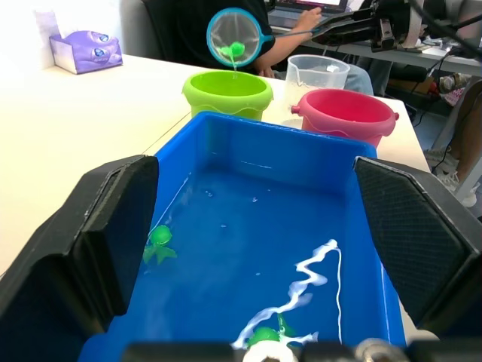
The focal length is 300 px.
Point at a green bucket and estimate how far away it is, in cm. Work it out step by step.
Position in the image: (236, 101)
Opposite edges: (183, 92), (272, 97)
Size in the image = √((272 − 183)² + (97 − 92)²) = 89 px
Real size ≈ 11.0 cm
Distance = focal length × real size ÷ size in the image = 300 × 11.0 ÷ 89 = 37.1 cm
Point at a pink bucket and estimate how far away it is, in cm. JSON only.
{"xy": [360, 116], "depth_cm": 40.2}
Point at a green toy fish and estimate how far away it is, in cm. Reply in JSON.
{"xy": [161, 235], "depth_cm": 24.5}
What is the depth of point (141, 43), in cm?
91.0
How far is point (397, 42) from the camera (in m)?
0.333
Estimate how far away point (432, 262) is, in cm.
6.2
